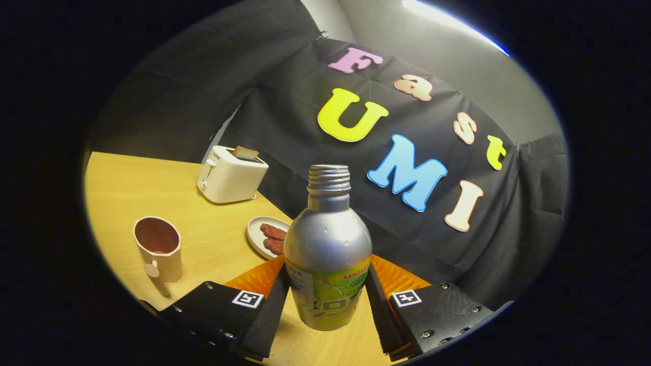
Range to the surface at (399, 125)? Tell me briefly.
That's 65.1 cm.
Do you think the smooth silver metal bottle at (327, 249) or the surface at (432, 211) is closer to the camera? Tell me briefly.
The smooth silver metal bottle at (327, 249), by the look of it.
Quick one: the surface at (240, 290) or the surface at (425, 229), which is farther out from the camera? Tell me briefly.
That's the surface at (425, 229).
